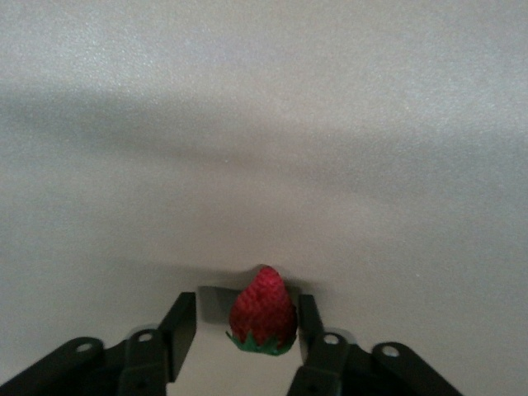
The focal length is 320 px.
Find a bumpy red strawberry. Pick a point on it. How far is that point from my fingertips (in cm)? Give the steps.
Where the fingertips would meet: pixel (246, 322), depth ≈ 16.4 cm
Bumpy red strawberry: pixel (262, 317), depth ≈ 13.5 cm
Forward = object depth - fingertip depth = 13.5 - 16.4 = -2.9 cm
Right of the fingertips ≈ 0.9 cm
Down from the fingertips ≈ -1.3 cm
Straight-line distance = √(forward² + right² + down²) = √((-2.9)² + 0.9² + (-1.3)²) = 3.3 cm
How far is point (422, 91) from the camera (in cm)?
13.0
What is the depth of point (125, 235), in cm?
15.3
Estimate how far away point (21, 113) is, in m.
0.141
